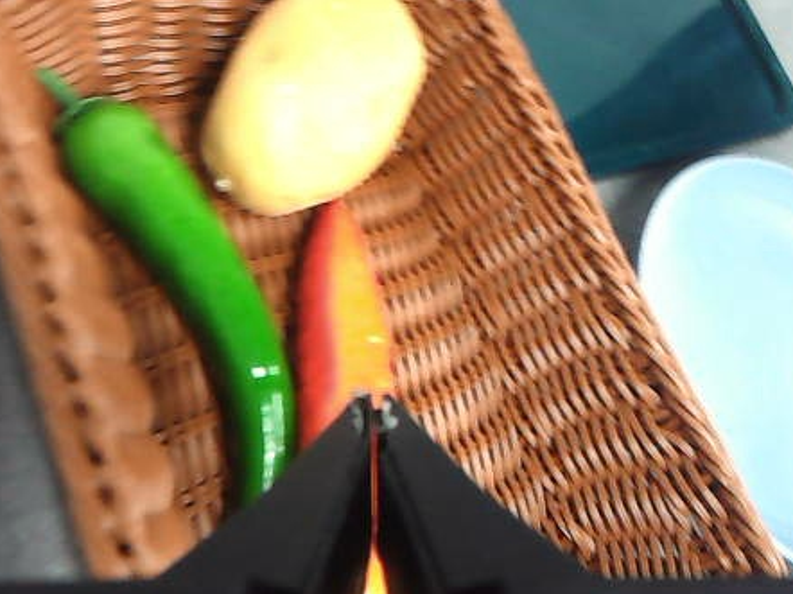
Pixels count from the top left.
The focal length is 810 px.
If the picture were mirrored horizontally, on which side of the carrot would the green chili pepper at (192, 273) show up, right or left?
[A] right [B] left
A
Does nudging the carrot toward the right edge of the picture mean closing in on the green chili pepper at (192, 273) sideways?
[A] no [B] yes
A
